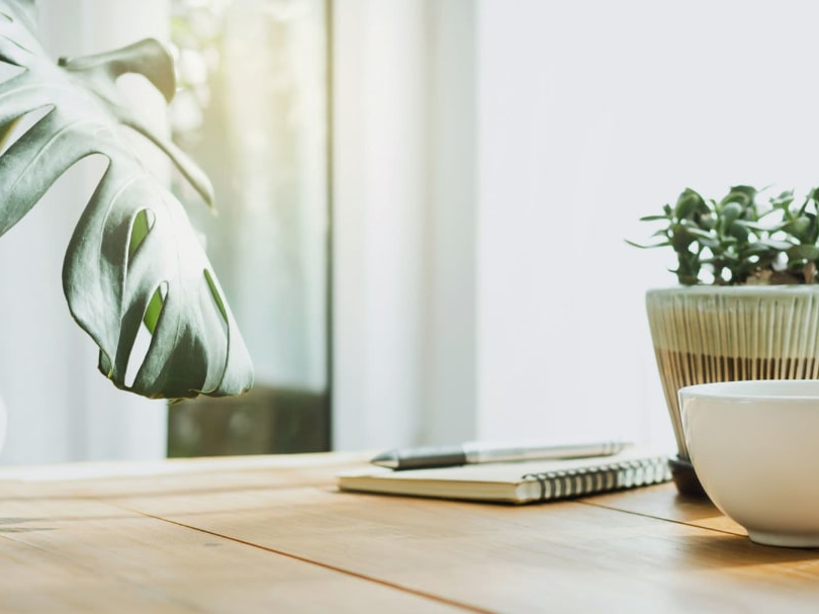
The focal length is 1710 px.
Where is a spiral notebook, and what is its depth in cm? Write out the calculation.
Position in the image: (517, 478)
Opposite edges: (340, 486), (667, 470)
Size in the image = √((667 - 340)² + (486 - 470)²) = 327 px
Physical size ≈ 15.4 cm
Depth = focal length × physical size / size in the image = 1710 × 15.4 / 327 = 80.5 cm
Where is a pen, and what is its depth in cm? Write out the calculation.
Position in the image: (491, 454)
Opposite edges: (370, 461), (629, 444)
Size in the image = √((629 - 370)² + (461 - 444)²) = 260 px
Physical size ≈ 13.0 cm
Depth = focal length × physical size / size in the image = 1710 × 13.0 / 260 = 85.5 cm
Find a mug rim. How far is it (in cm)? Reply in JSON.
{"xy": [804, 389], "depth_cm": 71.8}
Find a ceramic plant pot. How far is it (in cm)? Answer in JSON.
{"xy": [772, 340], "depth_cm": 76.9}
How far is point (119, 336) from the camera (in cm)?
70.3
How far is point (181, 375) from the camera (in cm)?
71.2
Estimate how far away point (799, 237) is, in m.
0.778
